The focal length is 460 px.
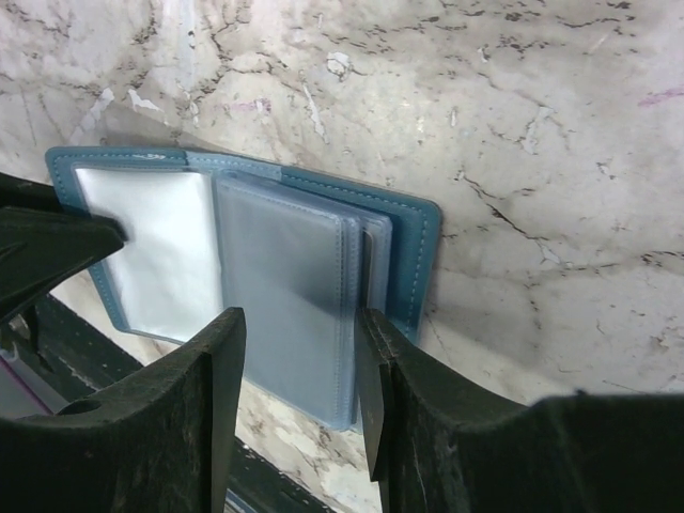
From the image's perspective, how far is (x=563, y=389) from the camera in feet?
0.471

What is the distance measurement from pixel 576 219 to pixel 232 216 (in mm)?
112

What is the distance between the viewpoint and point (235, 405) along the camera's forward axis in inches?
5.12

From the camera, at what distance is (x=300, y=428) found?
8.93 inches

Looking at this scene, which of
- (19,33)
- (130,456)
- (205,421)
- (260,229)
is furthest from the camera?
(19,33)

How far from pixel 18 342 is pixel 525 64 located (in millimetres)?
447

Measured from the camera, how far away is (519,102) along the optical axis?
0.117 meters

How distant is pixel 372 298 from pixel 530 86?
7.6 cm

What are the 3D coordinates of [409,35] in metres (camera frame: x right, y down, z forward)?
(0.018, -0.058, 0.124)

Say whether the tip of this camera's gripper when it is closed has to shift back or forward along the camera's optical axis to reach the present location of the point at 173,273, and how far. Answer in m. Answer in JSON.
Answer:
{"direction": "forward", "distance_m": 0.053}

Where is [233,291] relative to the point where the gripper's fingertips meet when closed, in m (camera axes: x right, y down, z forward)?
(-0.031, -0.005, 0.039)

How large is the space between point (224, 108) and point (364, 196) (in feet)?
0.208

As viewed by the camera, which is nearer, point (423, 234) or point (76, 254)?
point (423, 234)

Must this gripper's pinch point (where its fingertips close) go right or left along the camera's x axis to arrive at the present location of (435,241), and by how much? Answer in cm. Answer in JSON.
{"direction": "right", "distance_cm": 4.2}

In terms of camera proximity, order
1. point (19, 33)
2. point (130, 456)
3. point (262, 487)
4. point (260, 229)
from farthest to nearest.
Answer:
1. point (262, 487)
2. point (19, 33)
3. point (260, 229)
4. point (130, 456)

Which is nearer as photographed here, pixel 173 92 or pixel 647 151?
pixel 647 151

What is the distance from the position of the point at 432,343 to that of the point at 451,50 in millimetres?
93

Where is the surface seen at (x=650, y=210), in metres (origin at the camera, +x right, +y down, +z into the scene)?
(0.073, -0.011, 0.112)

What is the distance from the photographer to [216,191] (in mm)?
172

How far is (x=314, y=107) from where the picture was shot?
0.147 m

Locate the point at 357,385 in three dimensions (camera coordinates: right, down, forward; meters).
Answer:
(0.006, 0.048, 0.173)

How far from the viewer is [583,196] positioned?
0.118 m

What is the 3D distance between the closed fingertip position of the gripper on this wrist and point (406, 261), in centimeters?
3.8

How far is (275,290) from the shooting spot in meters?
0.172

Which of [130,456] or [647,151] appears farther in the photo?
[647,151]

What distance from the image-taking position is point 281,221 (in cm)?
15.6

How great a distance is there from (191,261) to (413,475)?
148 millimetres
